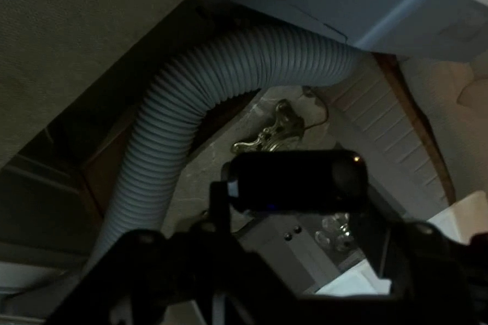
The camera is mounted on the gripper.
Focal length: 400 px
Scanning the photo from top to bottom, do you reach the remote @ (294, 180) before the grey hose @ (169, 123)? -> No.
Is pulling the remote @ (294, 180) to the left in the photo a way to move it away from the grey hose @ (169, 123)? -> No.
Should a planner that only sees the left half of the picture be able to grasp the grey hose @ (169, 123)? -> Yes.
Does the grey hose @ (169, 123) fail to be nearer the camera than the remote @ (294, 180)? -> Yes.
